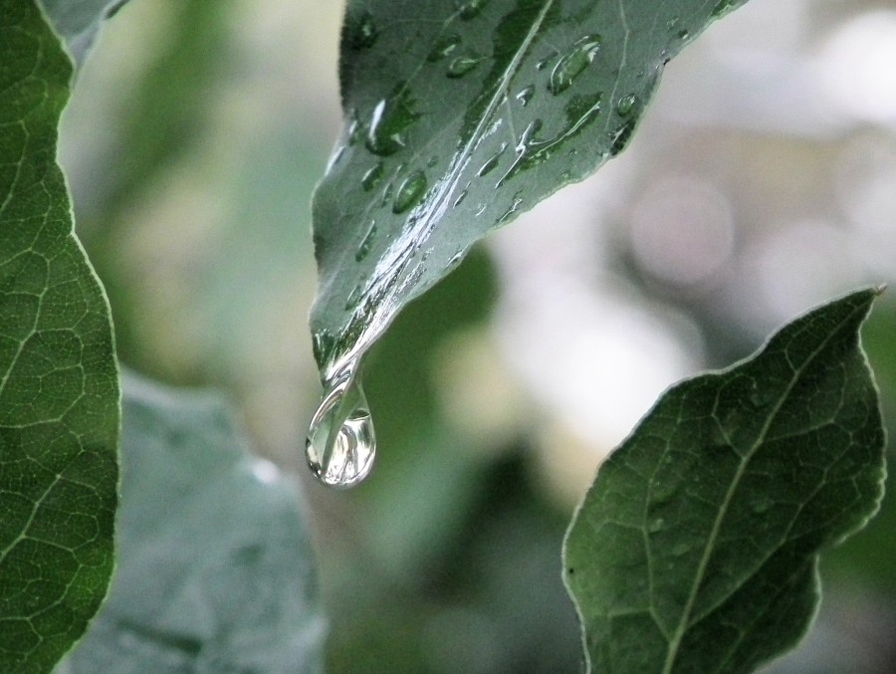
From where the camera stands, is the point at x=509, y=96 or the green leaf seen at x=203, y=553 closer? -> the point at x=509, y=96
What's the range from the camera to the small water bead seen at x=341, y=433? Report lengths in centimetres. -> 11.0 cm
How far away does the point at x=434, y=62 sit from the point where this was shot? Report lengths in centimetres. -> 10.2 cm
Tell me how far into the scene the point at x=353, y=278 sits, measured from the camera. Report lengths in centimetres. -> 9.8 cm
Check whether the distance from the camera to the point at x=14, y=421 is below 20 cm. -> yes
